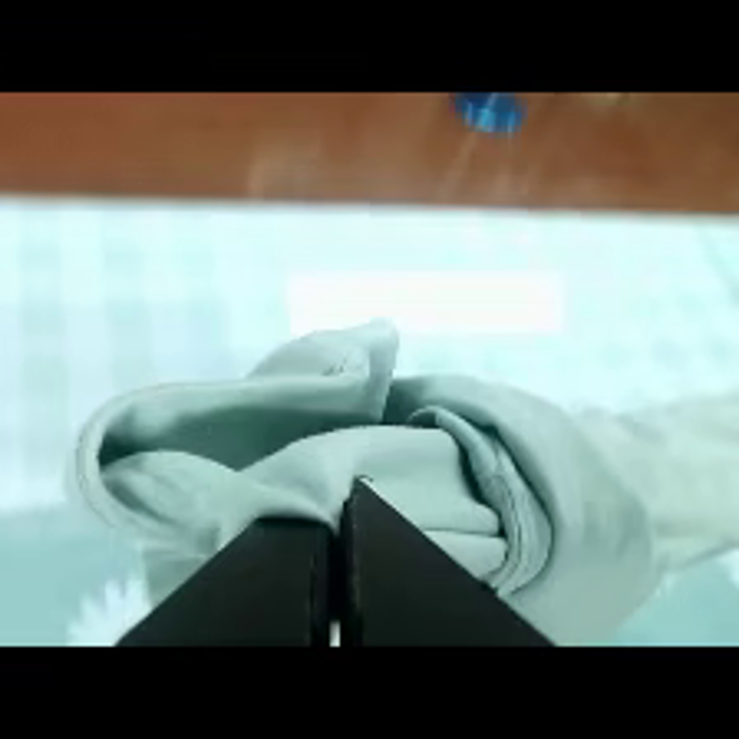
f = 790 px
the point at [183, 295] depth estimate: 80.7 cm.
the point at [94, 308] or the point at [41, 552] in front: The point at [41, 552].
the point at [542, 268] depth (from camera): 97.2 cm.
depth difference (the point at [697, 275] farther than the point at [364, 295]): 17.4 cm.
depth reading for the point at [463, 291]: 91.3 cm.
